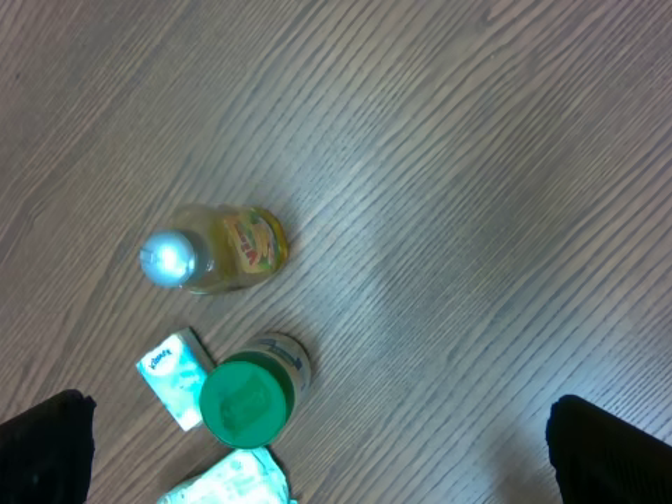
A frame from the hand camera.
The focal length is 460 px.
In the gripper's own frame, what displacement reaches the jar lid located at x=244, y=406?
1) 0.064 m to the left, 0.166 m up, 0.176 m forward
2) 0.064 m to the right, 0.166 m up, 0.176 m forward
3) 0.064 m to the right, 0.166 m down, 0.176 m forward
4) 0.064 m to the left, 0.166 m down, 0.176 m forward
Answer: 4)
